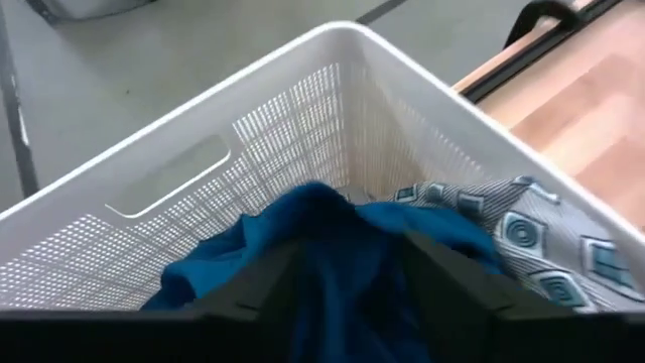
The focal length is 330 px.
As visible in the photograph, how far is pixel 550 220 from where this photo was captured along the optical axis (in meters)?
0.138

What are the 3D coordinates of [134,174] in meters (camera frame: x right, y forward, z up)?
(-0.116, 0.196, 0.006)

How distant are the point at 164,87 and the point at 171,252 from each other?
176.9cm

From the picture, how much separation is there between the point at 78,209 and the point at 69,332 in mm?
195

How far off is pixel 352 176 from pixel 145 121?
1.662 meters

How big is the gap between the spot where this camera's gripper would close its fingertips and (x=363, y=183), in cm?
23.1

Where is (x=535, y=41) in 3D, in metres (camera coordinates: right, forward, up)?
(0.299, 0.459, 0.203)

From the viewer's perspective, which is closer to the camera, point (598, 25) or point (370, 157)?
point (370, 157)

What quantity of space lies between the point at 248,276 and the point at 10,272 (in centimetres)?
21.0

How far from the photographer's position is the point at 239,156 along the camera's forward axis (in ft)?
0.778

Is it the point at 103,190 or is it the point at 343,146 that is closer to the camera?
the point at 103,190

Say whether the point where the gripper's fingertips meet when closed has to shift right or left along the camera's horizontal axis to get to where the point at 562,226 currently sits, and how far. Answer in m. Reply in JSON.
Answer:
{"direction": "right", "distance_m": 0.090}

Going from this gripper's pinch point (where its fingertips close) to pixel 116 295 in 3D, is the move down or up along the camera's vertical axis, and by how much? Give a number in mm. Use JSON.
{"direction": "down", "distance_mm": 70}

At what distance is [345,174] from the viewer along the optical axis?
335mm

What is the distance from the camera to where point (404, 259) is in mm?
102

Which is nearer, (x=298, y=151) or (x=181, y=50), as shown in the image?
(x=298, y=151)

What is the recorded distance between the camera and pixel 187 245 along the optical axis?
10.61 inches

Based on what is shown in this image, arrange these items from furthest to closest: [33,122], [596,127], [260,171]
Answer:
[33,122], [596,127], [260,171]

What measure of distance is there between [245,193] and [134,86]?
1.904m

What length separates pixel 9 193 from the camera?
1.570 m

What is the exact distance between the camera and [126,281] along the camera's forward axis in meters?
0.254

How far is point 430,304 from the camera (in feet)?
0.274

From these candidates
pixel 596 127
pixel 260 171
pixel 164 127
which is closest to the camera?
pixel 164 127

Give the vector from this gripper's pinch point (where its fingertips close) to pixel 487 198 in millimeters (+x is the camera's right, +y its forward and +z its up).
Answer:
(67, 45, 13)

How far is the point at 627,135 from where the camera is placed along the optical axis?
382mm

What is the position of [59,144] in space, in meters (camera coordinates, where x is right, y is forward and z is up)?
(-1.377, 1.673, 0.207)

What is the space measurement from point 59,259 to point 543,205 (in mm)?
274
